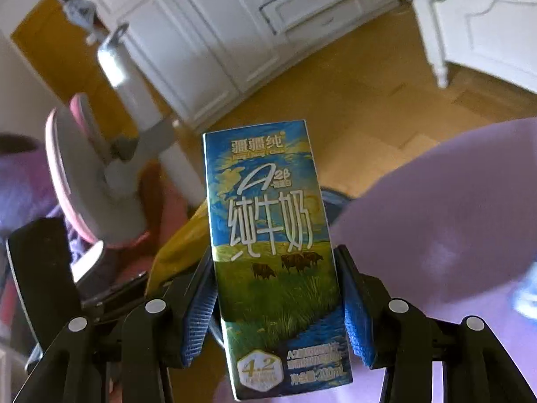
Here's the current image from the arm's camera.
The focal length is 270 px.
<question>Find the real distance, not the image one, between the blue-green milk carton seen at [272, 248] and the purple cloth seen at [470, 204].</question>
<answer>177 millimetres</answer>
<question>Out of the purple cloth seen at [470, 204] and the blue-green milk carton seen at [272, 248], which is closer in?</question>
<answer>the blue-green milk carton</answer>
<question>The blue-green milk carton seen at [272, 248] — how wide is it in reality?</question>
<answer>47 millimetres</answer>
